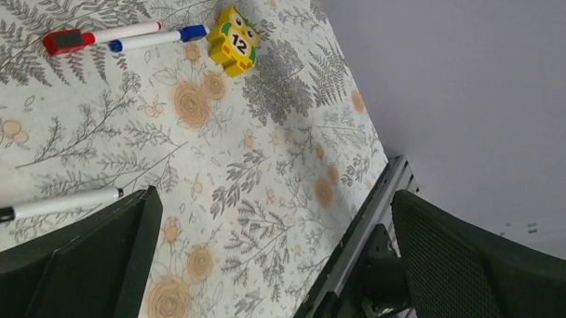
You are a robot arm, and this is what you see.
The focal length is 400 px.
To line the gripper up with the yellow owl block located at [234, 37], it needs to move 1.8 inches to the left.
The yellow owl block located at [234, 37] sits 16.4 inches from the camera.
